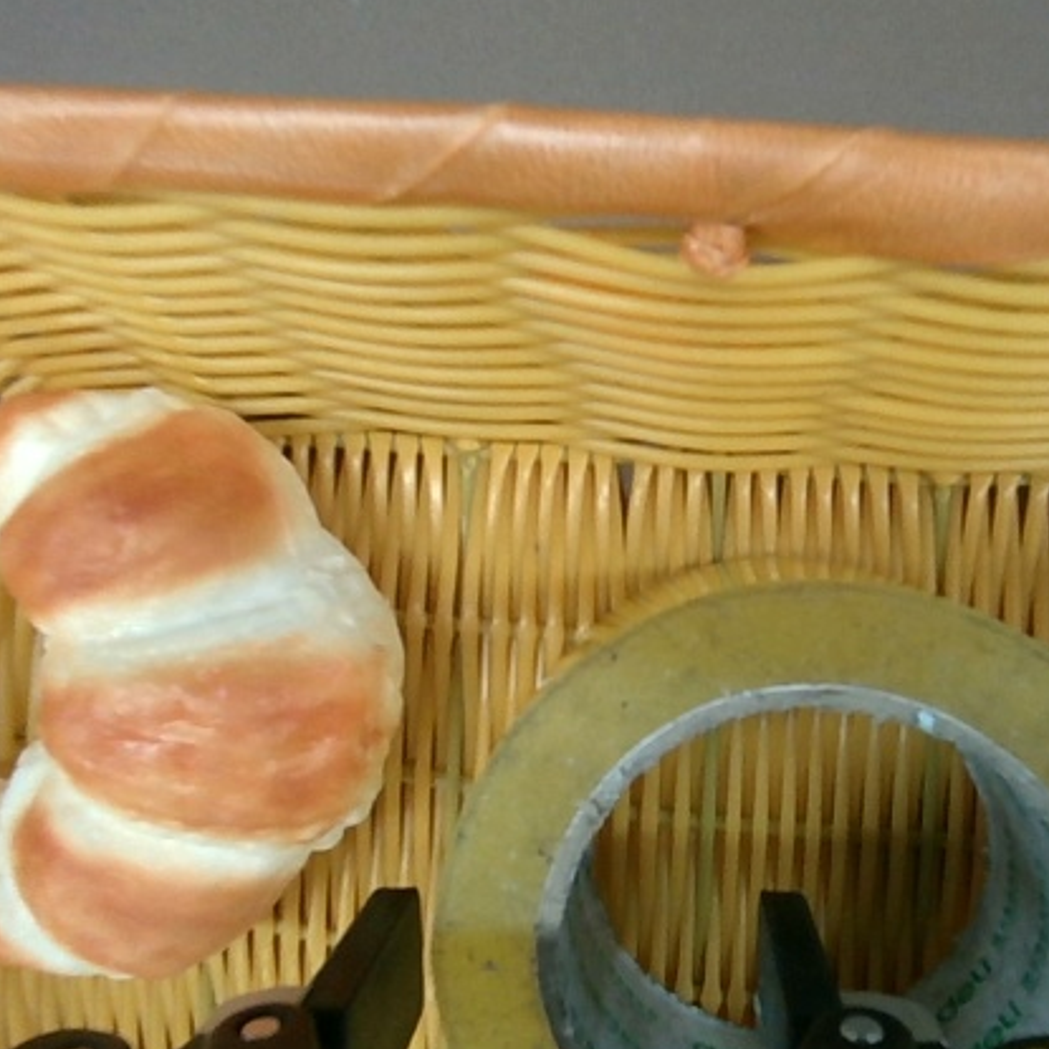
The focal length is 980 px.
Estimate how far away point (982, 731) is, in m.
0.14
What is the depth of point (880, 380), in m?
0.15
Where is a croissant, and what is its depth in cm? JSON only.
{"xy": [160, 676], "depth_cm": 13.9}
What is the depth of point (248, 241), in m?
0.13
